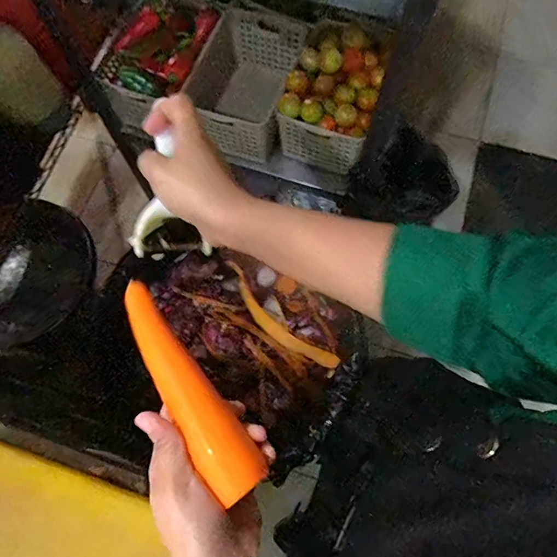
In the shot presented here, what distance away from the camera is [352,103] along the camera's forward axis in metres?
0.825

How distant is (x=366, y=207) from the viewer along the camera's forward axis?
3.098 ft

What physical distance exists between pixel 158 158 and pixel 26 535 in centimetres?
34.7

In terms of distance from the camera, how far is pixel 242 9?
0.913 m

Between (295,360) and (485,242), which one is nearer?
(485,242)

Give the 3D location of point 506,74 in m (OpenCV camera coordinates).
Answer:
(0.293, -0.262, 0.564)

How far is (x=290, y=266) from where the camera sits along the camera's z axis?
1.142ft

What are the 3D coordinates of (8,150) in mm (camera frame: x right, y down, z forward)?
(-590, -279, 962)

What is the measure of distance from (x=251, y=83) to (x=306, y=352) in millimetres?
635

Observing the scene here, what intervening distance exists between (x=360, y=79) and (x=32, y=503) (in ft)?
2.688

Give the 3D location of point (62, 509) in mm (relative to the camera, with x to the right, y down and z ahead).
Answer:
(-193, 205, 392)

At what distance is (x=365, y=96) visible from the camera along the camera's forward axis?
0.837 metres

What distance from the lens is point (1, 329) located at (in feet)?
4.293

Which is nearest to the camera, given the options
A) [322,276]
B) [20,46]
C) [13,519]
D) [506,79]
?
[322,276]

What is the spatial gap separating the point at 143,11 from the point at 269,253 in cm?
76.7

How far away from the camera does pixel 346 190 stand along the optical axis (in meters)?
0.930

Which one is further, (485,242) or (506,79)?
(506,79)

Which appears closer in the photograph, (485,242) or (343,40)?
(485,242)

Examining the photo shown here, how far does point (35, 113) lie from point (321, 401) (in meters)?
0.861

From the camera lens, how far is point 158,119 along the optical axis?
37.6 cm

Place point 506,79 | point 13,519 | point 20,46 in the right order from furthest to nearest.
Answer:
point 20,46, point 506,79, point 13,519

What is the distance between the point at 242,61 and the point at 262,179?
10.75 inches

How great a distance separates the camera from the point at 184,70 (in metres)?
0.876
